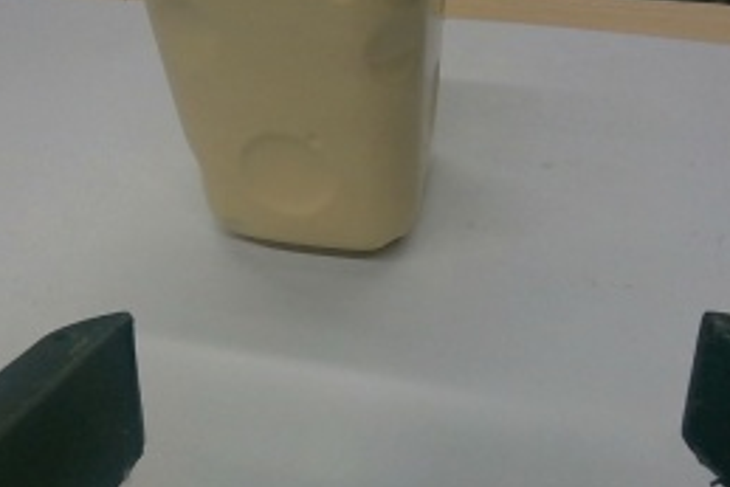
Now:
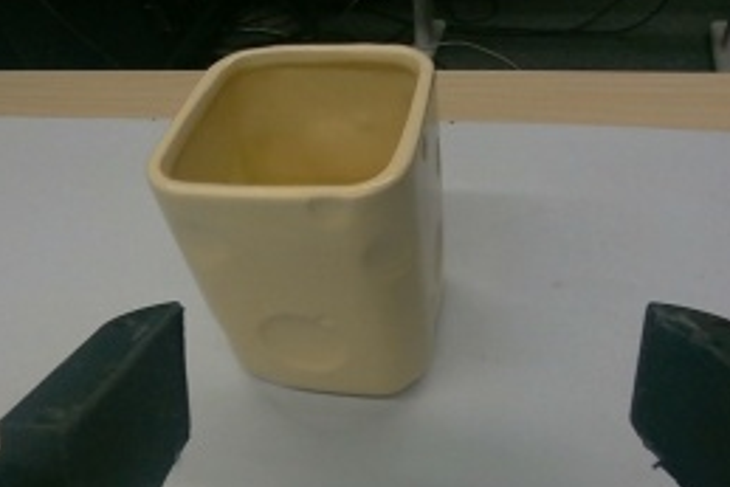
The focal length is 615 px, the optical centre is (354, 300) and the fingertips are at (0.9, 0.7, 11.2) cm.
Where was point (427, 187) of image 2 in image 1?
[432, 12]
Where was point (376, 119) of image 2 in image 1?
out of view
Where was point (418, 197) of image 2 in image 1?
[426, 11]
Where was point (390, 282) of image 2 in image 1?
[389, 97]
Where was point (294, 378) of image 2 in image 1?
[269, 227]
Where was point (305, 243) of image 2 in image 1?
[303, 28]
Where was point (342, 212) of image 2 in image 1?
out of view
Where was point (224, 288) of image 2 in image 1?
[204, 97]
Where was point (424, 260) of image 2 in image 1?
[423, 94]
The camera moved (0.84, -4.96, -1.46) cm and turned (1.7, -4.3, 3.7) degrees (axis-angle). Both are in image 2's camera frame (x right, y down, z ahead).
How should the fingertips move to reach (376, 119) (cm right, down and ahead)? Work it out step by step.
Match in image 1: out of view, so can't triangulate
Depth by eye ≈ 23.0 cm
Right of the camera = (x - centre x) × depth / focal length = (376 - 354) × 23.0 / 615 = 0.8 cm
Down from the camera = (y - centre y) × depth / focal length = (119 - 300) × 23.0 / 615 = -6.8 cm
Offset = (right, down, depth) - fingertips = (0.8, -6.8, 23.0) - (0.9, 0.7, 11.2) = (-0.1, -7.5, 11.8) cm
Between the fingers? no
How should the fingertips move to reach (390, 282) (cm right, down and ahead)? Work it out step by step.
Match in image 1: (389, 97)
Lens distortion: small
Without the rotation = (389, 97) rotated by (-1.7, 4.3, -3.7) degrees = (422, 113)
Parallax in y = 113 - 282 = -169 px
Pixels from centre = 113 - 300 = -187 px
Depth = (focal length × move down - pixels from centre × move ahead) / parallax = (615 × (-4.96) - (-187) × (-1.46)) / (-169) = (-3050.4 - 273.02) / (-169) = -3323.42 / (-169) = 19.7 cm
Right of the camera = (x - centre x) × depth / focal length = (390 - 354) × 19.7 / 615 = 1.2 cm
Down from the camera = (y - centre y) × depth / focal length = (282 - 300) × 19.7 / 615 = -0.6 cm
Offset = (right, down, depth) - fingertips = (1.2, -0.6, 19.7) - (0.9, 0.7, 11.2) = (0.3, -1.3, 8.5) cm
Between the fingers? no
